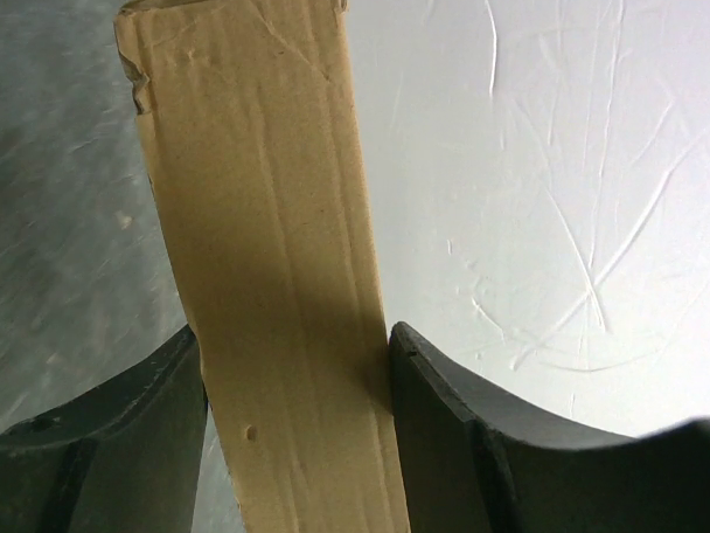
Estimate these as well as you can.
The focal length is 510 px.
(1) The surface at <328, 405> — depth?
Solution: 13.6 cm
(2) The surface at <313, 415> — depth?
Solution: 13.6 cm
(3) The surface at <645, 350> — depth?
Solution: 41.0 cm
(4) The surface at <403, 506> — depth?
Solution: 14.7 cm
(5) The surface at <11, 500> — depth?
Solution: 4.7 cm
